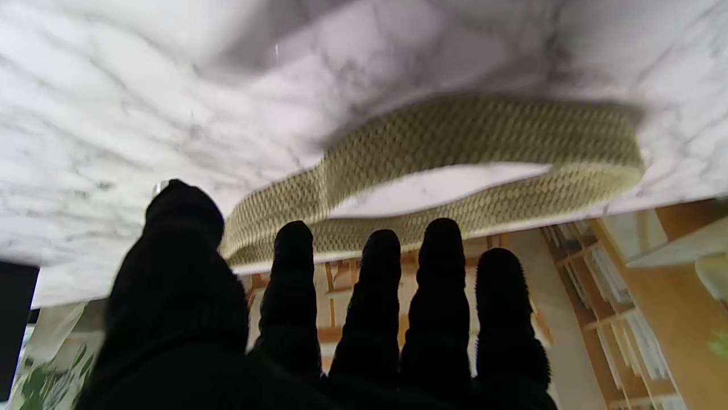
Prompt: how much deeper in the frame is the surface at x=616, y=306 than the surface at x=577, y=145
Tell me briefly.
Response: Roughly 0.379 m.

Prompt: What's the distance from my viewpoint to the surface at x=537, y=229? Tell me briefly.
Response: 0.601 m, roughly.

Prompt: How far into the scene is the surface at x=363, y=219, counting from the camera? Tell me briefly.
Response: Around 0.251 m.

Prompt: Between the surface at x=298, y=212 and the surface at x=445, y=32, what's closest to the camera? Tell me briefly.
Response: The surface at x=445, y=32, by the look of it.

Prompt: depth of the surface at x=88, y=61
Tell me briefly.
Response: Roughly 0.106 m from the viewpoint.

